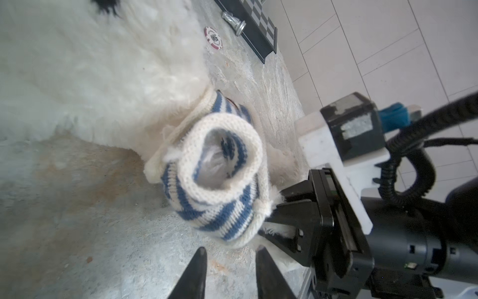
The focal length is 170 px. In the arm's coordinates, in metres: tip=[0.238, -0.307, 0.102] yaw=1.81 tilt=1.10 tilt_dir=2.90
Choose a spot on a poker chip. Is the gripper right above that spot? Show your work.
Poker chip: at (213, 37)
Where the gripper would land: (160, 252)
Gap right in the image: about 0.034 m
Gap up in the image: about 0.327 m
Image right, in the arm's axes = (cos(yaw), sin(yaw)) = (cos(1.81), sin(1.81)) = (-0.237, 0.972)
Image up, in the arm's axes = (-sin(yaw), cos(yaw)) = (-0.972, -0.237)
Move = gap right * image right + gap up * image up = 0.034 * (-0.237, 0.972) + 0.327 * (-0.972, -0.237) = (-0.326, -0.044) m
Target = tip + move = (0.238, -0.307) + (-0.326, -0.044) = (-0.088, -0.351) m
Distance to move = sqrt((-0.326)^2 + (-0.044)^2) = 0.329 m
Lined up (within 0.02 m)? 0.329 >= 0.02, so no
